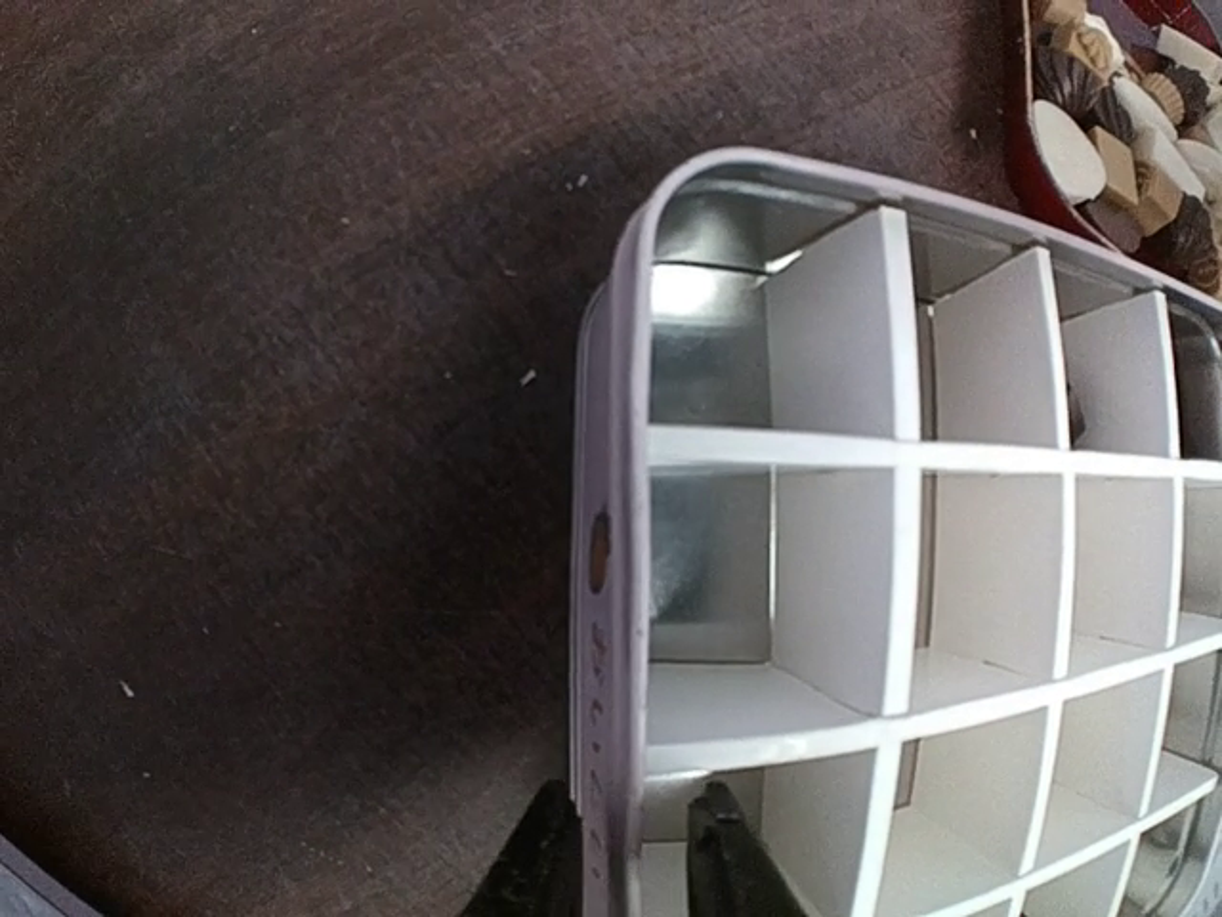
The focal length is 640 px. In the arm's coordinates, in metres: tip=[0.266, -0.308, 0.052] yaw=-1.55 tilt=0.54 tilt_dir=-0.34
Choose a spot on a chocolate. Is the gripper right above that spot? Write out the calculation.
Chocolate: at (1066, 85)
Going straight down, the gripper lands at: (634, 811)
Gap right in the picture ≈ 0.145 m
Gap up in the picture ≈ 0.184 m
Picture right, in the arm's axes = (cos(yaw), sin(yaw)) = (cos(-1.55), sin(-1.55)) = (0.021, -1.000)
Picture up, in the arm's axes = (-sin(yaw), cos(yaw)) = (1.000, 0.021)
Move = gap right × picture right + gap up × picture up = 0.145 × (0.021, -1.000) + 0.184 × (1.000, 0.021) = (0.187, -0.141) m
New position = tip + move = (0.266, -0.308) + (0.187, -0.141) = (0.453, -0.449) m
Length of the move = √(0.187² + (-0.141)²) = 0.234 m
Lined up (within 0.02 m)? 0.234 ≥ 0.02, so no
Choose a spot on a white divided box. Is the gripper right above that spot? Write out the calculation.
White divided box: at (930, 610)
Going straight down, the gripper lands at: (634, 811)
Gap right in the picture ≈ 0.084 m
Gap up in the picture ≈ 0.024 m
Picture right, in the arm's axes = (cos(yaw), sin(yaw)) = (cos(-1.55), sin(-1.55)) = (0.021, -1.000)
Picture up, in the arm's axes = (-sin(yaw), cos(yaw)) = (1.000, 0.021)
Move = gap right × picture right + gap up × picture up = 0.084 × (0.021, -1.000) + 0.024 × (1.000, 0.021) = (0.026, -0.083) m
New position = tip + move = (0.266, -0.308) + (0.026, -0.083) = (0.292, -0.391) m
Length of the move = √(0.026² + (-0.083)²) = 0.087 m
Lined up (within 0.02 m)? 0.087 ≥ 0.02, so no
